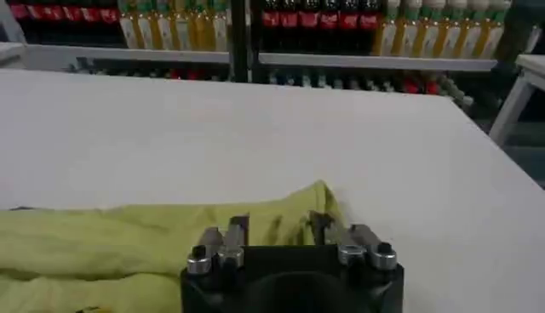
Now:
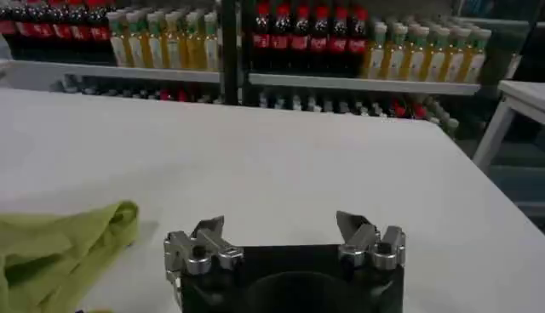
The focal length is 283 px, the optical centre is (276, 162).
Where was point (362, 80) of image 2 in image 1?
[373, 57]
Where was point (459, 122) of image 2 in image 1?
[473, 100]
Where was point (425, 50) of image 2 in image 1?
[440, 25]
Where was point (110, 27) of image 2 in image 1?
[119, 8]
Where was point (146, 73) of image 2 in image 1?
[156, 55]
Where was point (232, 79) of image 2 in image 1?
[241, 59]
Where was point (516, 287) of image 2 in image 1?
[525, 250]
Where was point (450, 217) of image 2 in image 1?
[461, 186]
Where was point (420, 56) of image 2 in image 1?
[434, 31]
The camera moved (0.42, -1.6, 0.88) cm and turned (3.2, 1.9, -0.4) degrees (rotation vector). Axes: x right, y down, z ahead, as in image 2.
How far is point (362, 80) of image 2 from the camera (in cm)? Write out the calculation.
Match in image 1: (373, 57)
Lens distortion: small
Corrected for the turn = (373, 57) rotated by (-3.2, -1.9, 0.4) degrees = (362, 76)
Disparity in y = 76 − 80 = -4 px, too small to triangulate
Depth ≈ 107.2 cm
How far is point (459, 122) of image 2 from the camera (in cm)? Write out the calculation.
Match in image 1: (473, 100)
Lens distortion: small
Corrected for the turn = (473, 100) rotated by (-3.2, -1.9, 0.4) degrees = (458, 119)
Disparity in y = 119 − 122 = -3 px, too small to triangulate
Depth ≈ 120.4 cm
